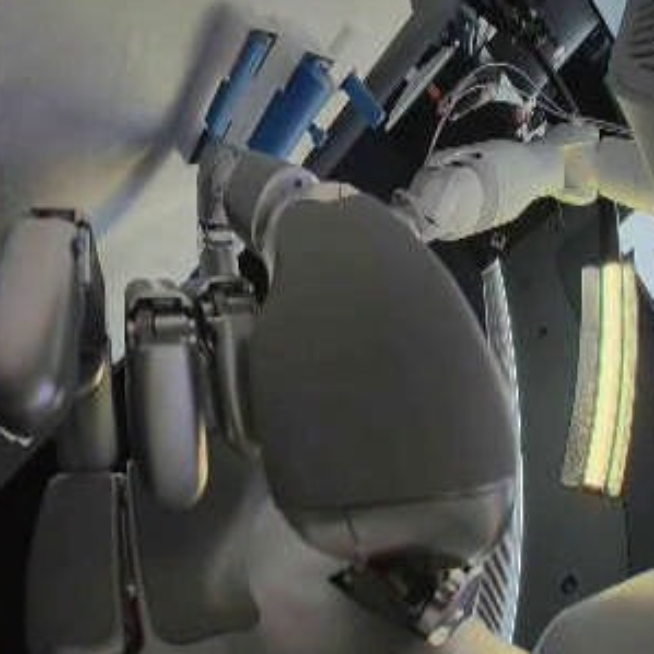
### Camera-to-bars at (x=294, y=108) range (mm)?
117

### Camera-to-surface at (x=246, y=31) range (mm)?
75

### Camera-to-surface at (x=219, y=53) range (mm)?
81

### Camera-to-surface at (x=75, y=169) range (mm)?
66

